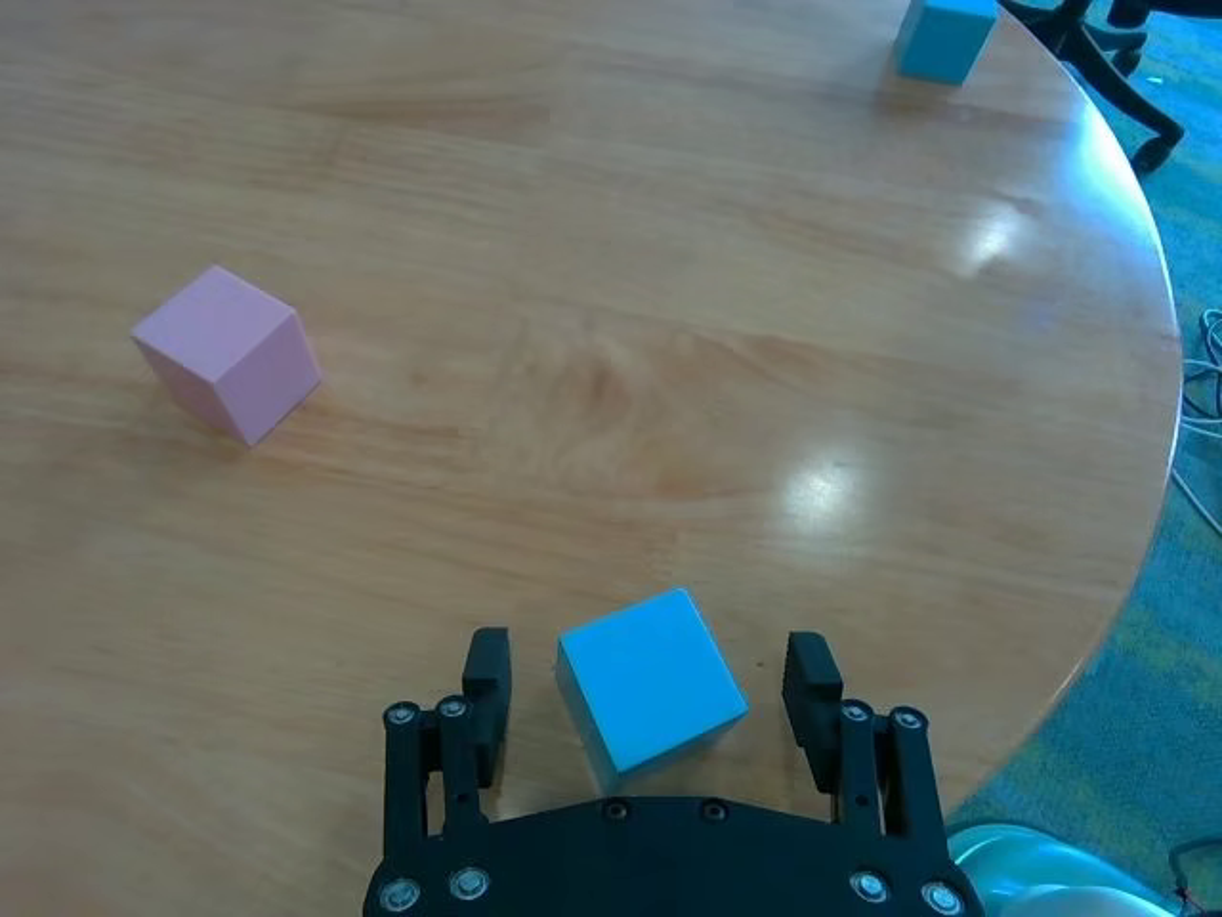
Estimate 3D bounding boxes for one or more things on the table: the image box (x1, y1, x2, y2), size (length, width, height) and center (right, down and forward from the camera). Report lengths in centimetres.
- pink cube: [132, 266, 321, 445]; [3.2, 3.2, 3.1]; [-10.4, -2.5, 20.5] cm

